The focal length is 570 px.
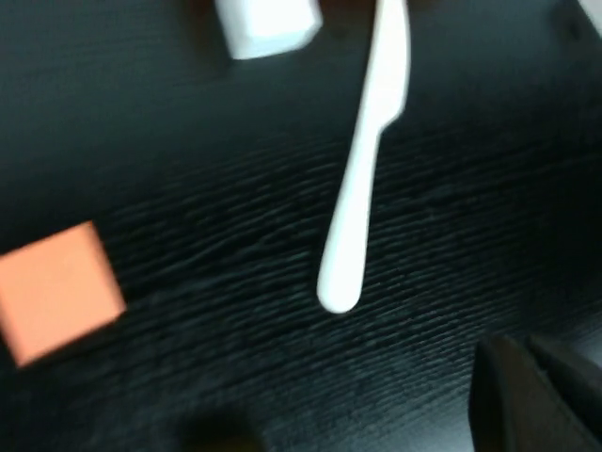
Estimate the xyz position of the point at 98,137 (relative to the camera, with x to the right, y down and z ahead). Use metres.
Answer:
(-0.094, -0.046, 0.270)

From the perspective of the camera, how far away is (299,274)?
0.290 m

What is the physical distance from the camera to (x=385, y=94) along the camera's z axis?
12.61 inches

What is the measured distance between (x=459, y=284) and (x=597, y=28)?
0.666 ft

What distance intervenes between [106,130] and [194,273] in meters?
0.079

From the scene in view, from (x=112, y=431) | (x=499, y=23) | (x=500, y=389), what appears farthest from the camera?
(x=499, y=23)

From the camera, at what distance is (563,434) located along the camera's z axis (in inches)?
2.98

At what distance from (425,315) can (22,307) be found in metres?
0.196

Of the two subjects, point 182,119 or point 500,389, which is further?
point 182,119

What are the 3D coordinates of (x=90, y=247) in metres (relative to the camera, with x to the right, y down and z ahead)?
(-0.087, 0.006, 0.241)

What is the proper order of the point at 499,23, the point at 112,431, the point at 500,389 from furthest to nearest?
the point at 499,23, the point at 112,431, the point at 500,389

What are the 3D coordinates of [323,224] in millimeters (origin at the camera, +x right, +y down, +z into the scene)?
(13, -5, 297)

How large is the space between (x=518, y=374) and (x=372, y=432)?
0.691 feet

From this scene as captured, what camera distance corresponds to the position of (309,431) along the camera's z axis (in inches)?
10.98

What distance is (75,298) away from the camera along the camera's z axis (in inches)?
9.31

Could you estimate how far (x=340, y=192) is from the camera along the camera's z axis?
11.94 inches

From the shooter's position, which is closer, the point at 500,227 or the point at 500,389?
the point at 500,389

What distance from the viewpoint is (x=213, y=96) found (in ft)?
0.950

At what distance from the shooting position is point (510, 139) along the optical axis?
13.41 inches

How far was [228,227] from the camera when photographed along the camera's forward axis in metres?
0.282

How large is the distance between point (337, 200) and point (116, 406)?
0.482 feet

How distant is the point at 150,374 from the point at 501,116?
24.6 cm
